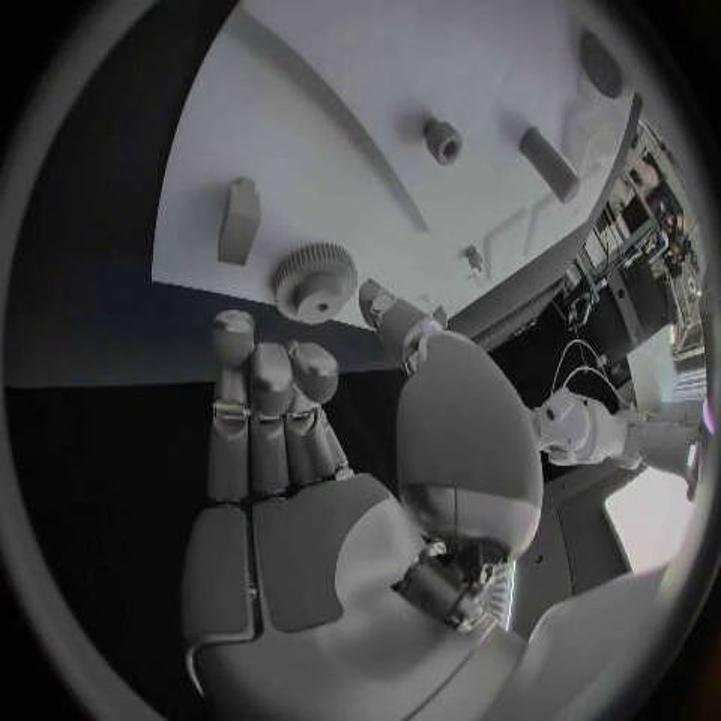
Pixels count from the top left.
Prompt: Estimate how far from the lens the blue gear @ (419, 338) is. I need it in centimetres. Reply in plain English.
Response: I can't spot any blue gear.

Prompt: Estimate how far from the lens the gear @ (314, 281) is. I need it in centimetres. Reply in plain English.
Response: From the look of it, the gear @ (314, 281) is 12.0cm from the camera.

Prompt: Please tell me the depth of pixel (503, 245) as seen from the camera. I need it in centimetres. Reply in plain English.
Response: From where the picture was taken, pixel (503, 245) is about 17.6cm away.

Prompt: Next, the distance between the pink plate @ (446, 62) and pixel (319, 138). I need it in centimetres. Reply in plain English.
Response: I can't find the pink plate in this picture.

